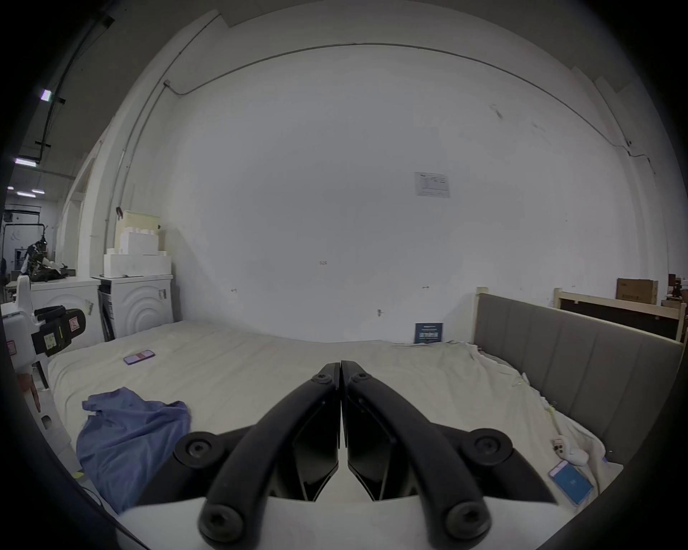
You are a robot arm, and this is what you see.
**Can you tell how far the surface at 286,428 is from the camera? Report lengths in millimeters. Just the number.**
52

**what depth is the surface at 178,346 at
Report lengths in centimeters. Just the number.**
78.6

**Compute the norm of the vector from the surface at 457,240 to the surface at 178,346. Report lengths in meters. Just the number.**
1.701

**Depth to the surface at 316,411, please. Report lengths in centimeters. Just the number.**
6.7

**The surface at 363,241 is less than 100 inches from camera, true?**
Yep.

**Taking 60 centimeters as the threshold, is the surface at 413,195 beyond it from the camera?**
Yep.

